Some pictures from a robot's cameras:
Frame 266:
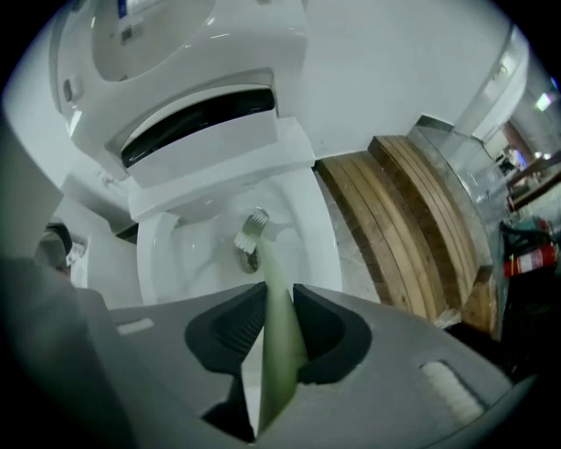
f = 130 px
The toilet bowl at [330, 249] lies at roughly eighteen centimetres from the camera.
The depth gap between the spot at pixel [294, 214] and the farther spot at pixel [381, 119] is twenty-five centimetres.
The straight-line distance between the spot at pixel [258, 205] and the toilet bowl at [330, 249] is twenty-one centimetres.
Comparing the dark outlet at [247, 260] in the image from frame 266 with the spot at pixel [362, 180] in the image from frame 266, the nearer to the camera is the dark outlet at [247, 260] in the image from frame 266.
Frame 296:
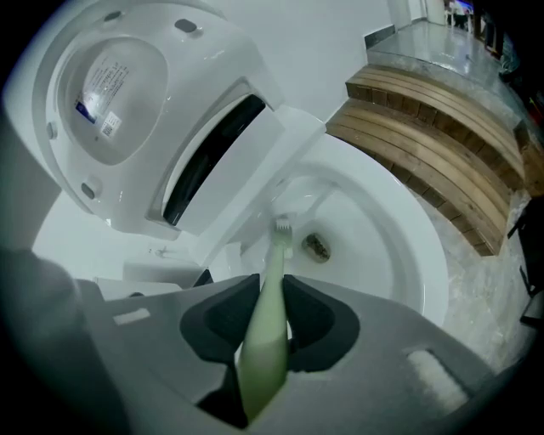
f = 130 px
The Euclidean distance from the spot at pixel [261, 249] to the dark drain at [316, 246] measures nineteen centimetres.
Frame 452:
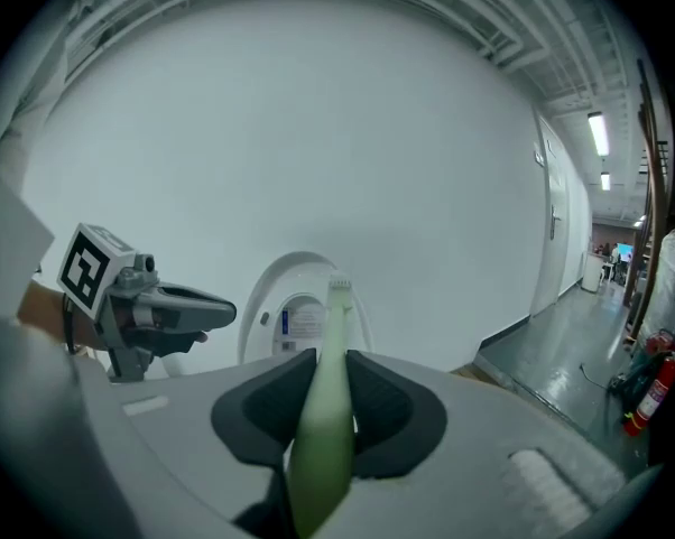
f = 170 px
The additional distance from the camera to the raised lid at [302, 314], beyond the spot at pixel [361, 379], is forty-two centimetres.
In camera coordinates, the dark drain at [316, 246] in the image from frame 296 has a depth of forty-one centimetres.
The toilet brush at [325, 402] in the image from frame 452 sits nine centimetres from the camera.
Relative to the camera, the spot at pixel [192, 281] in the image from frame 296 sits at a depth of seventy-five centimetres.
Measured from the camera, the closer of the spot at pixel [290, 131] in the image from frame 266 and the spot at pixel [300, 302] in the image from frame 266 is the spot at pixel [300, 302] in the image from frame 266.
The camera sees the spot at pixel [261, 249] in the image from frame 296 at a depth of thirty-five centimetres.
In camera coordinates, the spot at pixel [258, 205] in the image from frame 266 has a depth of thirty-three centimetres.
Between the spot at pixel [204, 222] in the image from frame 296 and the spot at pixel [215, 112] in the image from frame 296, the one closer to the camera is the spot at pixel [215, 112] in the image from frame 296.
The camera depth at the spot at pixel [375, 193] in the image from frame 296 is fifteen centimetres.
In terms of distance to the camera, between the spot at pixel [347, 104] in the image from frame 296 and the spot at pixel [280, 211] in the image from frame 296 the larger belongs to the spot at pixel [347, 104] in the image from frame 296.
